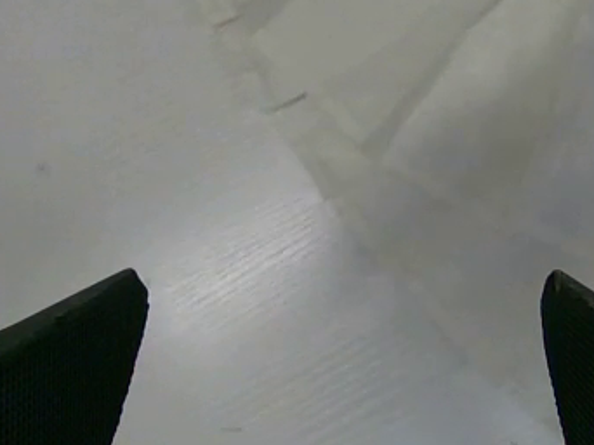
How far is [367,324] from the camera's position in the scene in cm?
34.5

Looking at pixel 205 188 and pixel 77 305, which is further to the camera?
pixel 205 188

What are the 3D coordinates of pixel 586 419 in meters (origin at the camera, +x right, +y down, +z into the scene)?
(0.050, 0.034, 0.113)

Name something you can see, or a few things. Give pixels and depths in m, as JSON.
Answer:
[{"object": "skirt", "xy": [591, 44], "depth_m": 0.316}]

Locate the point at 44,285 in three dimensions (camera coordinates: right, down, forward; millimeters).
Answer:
(-131, 33, 372)

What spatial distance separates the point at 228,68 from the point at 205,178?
0.06 metres

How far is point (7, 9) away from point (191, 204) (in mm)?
140

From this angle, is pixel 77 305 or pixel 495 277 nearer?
pixel 77 305

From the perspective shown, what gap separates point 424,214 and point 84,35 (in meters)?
0.20

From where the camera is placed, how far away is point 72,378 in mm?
117

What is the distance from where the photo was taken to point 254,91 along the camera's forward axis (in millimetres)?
346

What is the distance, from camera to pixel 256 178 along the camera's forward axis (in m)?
0.35

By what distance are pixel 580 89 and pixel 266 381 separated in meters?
0.21

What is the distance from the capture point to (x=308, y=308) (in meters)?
0.35

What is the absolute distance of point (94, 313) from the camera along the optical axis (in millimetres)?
126

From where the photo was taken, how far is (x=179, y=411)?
14.33 inches

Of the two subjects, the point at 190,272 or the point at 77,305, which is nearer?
the point at 77,305

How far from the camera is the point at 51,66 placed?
0.36 m
